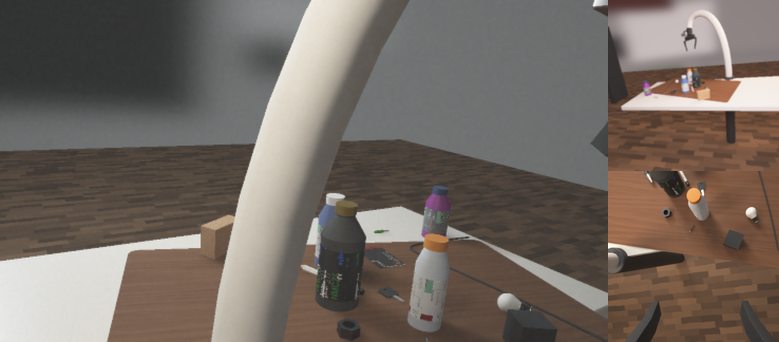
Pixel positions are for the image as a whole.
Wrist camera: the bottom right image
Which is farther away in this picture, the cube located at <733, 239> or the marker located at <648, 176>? The marker.
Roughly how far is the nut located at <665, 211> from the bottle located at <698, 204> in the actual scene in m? 0.161 meters.
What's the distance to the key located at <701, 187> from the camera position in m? 0.392 meters.
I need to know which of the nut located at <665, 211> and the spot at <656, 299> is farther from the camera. The spot at <656, 299>.
